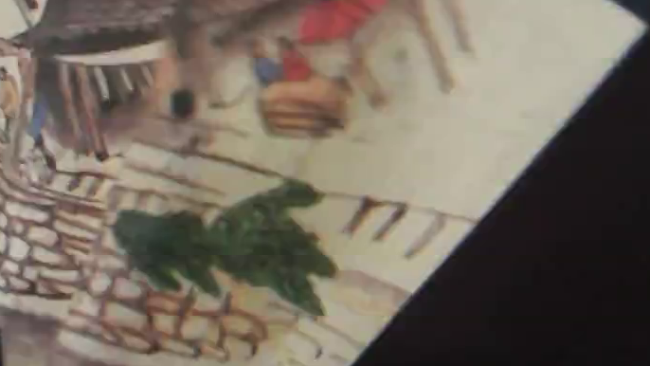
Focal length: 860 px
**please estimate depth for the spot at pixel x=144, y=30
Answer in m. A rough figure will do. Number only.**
0.16

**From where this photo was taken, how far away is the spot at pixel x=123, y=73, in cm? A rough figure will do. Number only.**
16

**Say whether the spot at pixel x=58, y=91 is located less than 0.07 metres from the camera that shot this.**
No

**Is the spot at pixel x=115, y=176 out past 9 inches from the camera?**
No

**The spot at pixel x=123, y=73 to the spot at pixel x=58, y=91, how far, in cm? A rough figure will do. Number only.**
2

